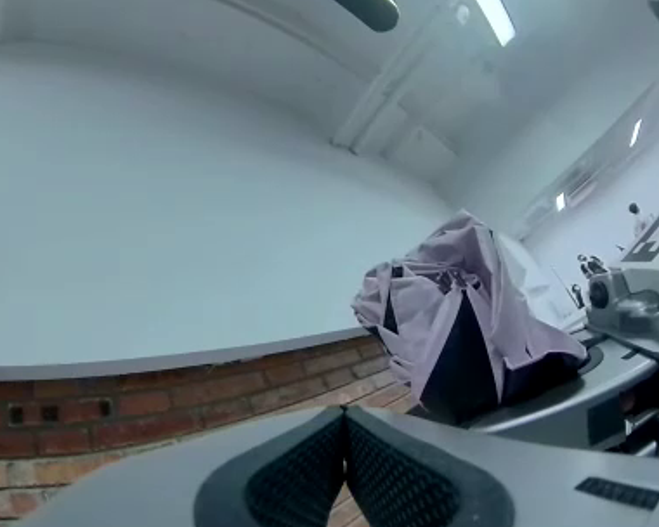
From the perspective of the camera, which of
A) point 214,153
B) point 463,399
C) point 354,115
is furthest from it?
point 354,115

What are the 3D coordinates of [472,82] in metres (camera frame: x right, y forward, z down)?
(1.398, 2.126, -1.837)

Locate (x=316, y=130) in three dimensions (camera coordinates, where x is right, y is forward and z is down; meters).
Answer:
(-0.102, 1.834, -0.984)

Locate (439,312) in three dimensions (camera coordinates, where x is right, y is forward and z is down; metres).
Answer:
(0.056, 0.124, 0.025)

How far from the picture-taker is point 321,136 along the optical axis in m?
1.817

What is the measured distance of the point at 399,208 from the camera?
69.49 inches

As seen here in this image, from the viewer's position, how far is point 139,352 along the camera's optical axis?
0.414 metres

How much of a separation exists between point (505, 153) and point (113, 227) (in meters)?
3.509

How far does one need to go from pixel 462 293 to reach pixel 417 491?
0.302 ft

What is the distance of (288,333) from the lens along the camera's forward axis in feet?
2.098

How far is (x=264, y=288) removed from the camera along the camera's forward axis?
0.688 meters

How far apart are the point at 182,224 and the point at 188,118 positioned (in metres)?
0.670

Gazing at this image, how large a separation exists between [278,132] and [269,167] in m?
0.455

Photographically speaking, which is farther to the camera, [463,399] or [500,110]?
[500,110]

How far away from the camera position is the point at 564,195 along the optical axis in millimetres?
4465

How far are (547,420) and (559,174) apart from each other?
3382 mm

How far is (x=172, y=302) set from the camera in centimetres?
51.7

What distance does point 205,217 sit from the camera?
0.728 meters

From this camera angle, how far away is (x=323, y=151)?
1.628 metres

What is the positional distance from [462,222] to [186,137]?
111.7cm

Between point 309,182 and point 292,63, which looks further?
point 292,63

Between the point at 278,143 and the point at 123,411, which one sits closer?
the point at 123,411

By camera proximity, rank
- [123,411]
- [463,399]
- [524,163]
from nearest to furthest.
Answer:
[463,399]
[123,411]
[524,163]
